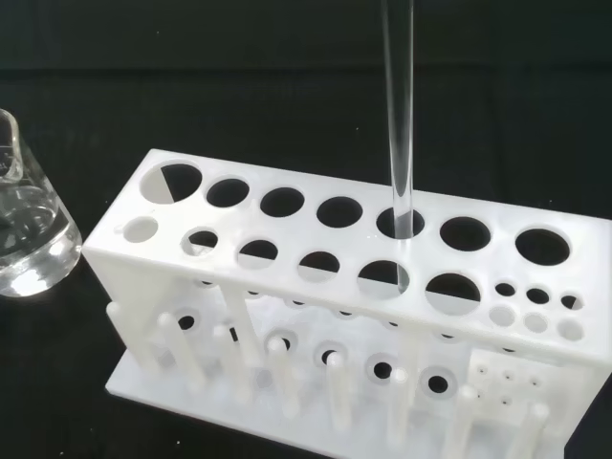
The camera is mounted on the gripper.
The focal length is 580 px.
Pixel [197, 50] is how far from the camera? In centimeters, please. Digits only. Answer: 53.1
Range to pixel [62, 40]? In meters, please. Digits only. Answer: 0.560
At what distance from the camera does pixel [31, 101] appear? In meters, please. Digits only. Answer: 0.501
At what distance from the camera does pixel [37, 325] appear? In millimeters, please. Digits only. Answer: 351
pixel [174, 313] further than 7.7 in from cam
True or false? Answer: True.
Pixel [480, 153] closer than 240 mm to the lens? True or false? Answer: False.
